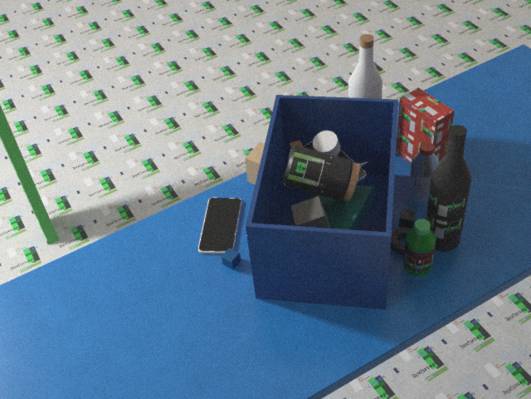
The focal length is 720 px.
(1) Give an estimate of the distance between the bottle at <421, 174> and the block at <310, 214>. Tell me briefly.
Solution: Just about 1.0 ft.
(2) How far from the camera would you say the block at <310, 214> is? Tell me briefly.
Solution: Its depth is about 4.6 ft.
(3) how far behind the point at <239, 391>, depth-wise, is the phone at <220, 225>? Tell me briefly.
Solution: Roughly 0.9 ft.
(4) From this vantage point, how far off is the bottle at <421, 174>? Tell me briefly.
Solution: About 5.0 ft.
